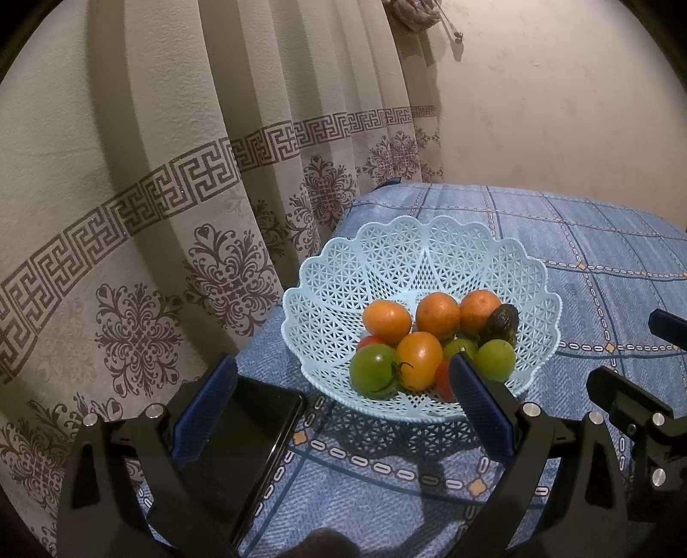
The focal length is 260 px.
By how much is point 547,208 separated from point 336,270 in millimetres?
409

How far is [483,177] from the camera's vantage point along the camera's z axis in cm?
98.8

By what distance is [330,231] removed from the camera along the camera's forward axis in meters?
0.515

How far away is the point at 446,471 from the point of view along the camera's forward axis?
12.4cm

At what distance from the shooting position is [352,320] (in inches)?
9.59

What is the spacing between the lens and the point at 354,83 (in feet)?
1.606

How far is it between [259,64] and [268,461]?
0.405 m

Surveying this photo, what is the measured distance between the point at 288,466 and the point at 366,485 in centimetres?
5.5

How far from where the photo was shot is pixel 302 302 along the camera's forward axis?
221 mm

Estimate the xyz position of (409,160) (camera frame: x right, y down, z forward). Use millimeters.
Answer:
(200, -355, 697)

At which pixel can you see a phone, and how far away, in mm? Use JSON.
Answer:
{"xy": [253, 438], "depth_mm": 166}

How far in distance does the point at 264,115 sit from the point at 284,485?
366mm

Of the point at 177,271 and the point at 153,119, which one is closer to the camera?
the point at 153,119

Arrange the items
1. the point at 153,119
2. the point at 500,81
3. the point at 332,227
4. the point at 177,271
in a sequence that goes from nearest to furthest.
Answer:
the point at 153,119
the point at 177,271
the point at 332,227
the point at 500,81

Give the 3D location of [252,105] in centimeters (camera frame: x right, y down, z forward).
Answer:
(-10.8, -21.5, 25.7)

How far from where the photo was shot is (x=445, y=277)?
0.856ft

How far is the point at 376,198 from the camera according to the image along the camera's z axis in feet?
1.534

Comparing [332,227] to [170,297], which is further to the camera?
[332,227]
